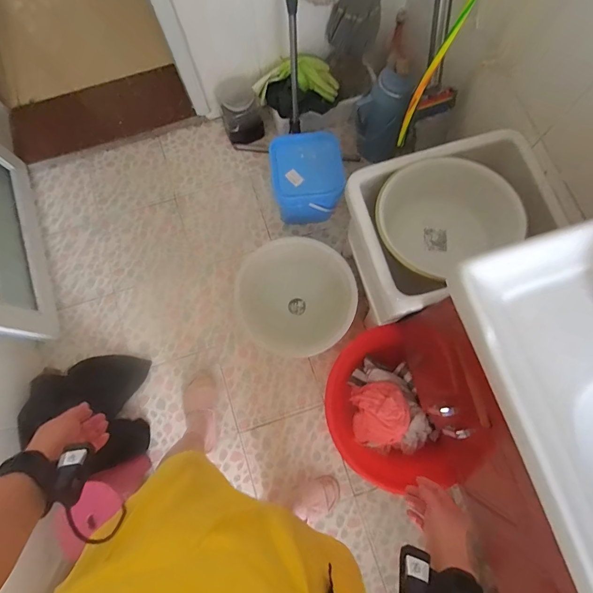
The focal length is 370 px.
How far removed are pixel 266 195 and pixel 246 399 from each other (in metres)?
0.775

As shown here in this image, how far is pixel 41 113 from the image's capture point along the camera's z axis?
1496 mm

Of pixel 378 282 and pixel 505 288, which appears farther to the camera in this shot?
pixel 378 282

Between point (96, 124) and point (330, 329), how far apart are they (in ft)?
4.245

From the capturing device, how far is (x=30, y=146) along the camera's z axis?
1.477 m

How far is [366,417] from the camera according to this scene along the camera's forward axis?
119.3 cm

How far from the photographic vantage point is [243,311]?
52.22 inches

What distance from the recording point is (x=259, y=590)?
1.234ft

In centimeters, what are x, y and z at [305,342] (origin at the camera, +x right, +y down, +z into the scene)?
(3.0, 16.2, 128.3)

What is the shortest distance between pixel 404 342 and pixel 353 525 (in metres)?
0.624

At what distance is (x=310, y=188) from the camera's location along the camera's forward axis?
3.918 feet

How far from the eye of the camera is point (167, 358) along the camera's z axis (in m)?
1.313

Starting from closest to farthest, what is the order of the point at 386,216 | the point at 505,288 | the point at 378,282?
1. the point at 505,288
2. the point at 378,282
3. the point at 386,216

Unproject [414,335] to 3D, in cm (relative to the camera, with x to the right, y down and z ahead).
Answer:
(39.1, 12.9, 121.9)

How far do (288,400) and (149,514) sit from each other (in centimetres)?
79.2

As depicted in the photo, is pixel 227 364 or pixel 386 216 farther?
pixel 227 364

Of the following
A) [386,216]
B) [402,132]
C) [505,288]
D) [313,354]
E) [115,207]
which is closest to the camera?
[505,288]

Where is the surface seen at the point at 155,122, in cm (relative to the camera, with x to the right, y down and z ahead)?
(-60.0, -74.0, 156.0)

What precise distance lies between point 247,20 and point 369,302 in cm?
100.6

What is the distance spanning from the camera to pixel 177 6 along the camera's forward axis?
1122 millimetres

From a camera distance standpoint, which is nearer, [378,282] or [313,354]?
[378,282]

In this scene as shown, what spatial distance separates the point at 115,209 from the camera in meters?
1.457

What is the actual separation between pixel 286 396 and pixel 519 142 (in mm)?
1008
